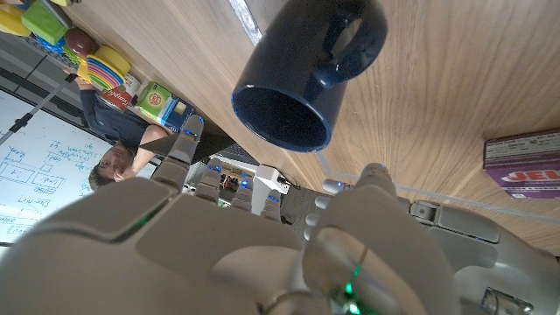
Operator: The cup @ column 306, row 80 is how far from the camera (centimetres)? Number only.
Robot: 11.9
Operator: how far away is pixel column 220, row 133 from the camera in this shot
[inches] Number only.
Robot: 26.8
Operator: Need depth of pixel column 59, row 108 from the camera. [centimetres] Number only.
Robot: 123.9
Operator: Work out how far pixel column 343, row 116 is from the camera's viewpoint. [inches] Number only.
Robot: 11.2
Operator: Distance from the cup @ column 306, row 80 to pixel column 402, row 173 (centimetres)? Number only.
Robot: 33.4
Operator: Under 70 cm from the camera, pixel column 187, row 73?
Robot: yep
